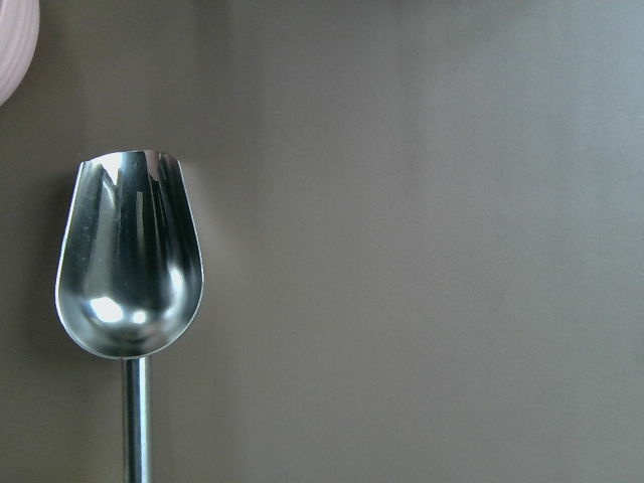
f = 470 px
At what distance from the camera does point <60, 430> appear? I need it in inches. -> 13.9 in
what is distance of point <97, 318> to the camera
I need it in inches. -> 12.7 in
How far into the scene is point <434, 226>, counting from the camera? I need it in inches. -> 14.3 in
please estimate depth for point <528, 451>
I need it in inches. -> 14.7 in
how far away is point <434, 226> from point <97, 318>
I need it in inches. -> 10.0 in
